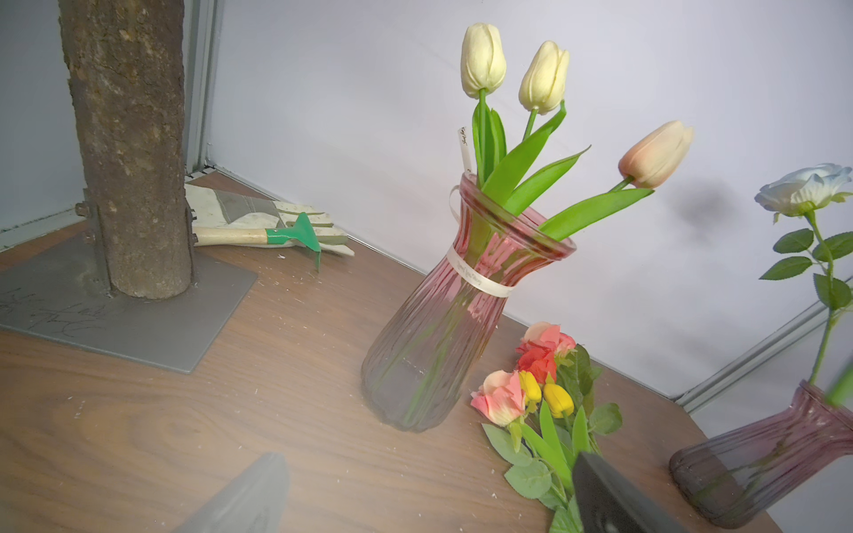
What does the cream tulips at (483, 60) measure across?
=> 3.4 centimetres
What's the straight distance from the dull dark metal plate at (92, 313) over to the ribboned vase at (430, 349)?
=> 26.6 centimetres
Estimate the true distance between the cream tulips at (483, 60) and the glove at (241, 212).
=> 36.1 centimetres
